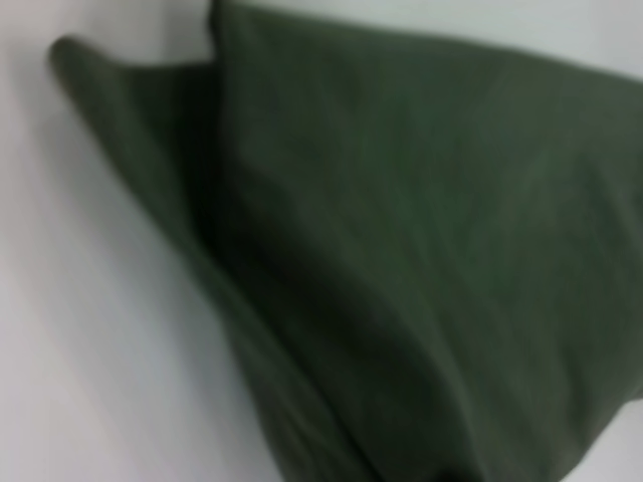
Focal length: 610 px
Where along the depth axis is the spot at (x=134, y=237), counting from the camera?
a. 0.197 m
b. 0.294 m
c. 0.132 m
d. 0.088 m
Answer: a
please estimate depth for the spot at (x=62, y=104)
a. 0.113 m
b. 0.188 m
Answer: b
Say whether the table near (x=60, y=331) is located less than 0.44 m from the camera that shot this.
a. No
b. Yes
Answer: b
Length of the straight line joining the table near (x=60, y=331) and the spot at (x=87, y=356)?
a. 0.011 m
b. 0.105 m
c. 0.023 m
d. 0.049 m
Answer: a
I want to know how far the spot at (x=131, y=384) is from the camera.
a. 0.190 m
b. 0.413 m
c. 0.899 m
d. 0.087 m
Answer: a
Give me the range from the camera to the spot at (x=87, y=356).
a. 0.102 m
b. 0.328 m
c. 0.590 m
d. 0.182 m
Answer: d
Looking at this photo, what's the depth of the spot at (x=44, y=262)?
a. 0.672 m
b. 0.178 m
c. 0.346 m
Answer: b
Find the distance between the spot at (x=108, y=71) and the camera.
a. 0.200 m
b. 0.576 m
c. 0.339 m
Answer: a
